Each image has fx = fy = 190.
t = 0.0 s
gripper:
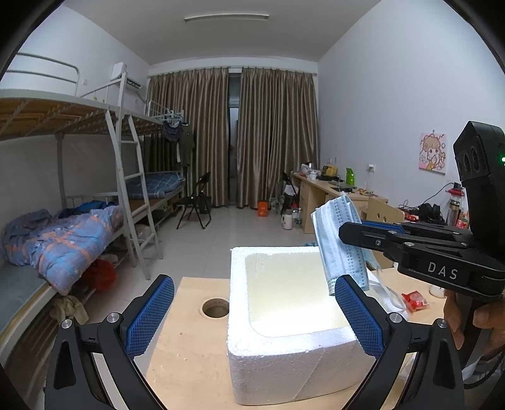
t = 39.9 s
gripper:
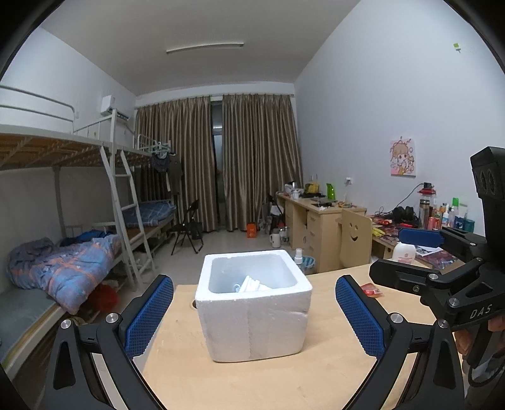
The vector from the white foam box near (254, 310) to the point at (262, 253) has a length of 17cm.
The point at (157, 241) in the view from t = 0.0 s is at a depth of 179cm.
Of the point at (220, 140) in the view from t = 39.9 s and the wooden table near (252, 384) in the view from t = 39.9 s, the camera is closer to the wooden table near (252, 384) in the view from t = 39.9 s.
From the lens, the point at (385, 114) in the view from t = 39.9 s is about 124cm away.
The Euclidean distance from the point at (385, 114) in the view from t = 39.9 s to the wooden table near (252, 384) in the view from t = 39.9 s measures 197cm.
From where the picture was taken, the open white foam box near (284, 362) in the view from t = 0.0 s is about 12cm away.
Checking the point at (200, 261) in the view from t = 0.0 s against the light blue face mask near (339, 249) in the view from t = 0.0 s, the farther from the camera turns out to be the point at (200, 261) in the view from t = 0.0 s.
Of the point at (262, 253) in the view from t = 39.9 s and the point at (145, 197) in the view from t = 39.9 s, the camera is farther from the point at (145, 197) in the view from t = 39.9 s.
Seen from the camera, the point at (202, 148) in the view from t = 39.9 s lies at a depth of 342cm.
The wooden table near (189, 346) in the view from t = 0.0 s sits 26cm from the camera.
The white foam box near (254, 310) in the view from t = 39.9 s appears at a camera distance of 26cm.
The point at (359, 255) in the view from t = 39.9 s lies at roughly 107cm from the camera.
